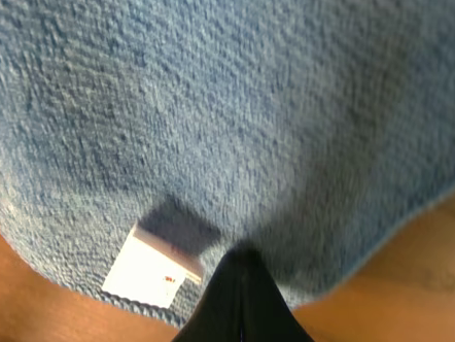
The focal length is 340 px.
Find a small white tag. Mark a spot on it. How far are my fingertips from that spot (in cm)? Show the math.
Where the fingertips would meet: at (236, 277), depth ≈ 9.5 cm
Small white tag: at (151, 268), depth ≈ 9.9 cm
Forward = object depth - fingertip depth = 9.9 - 9.5 = 0.4 cm
Right of the fingertips ≈ -2.5 cm
Down from the fingertips ≈ -0.1 cm
Straight-line distance = √(forward² + right² + down²) = √(0.4² + (-2.5)² + (-0.1)²) = 2.5 cm
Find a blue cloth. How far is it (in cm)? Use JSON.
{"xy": [264, 108], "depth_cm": 6.9}
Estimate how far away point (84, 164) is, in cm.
8.4
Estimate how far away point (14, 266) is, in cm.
13.6
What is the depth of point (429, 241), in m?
0.081
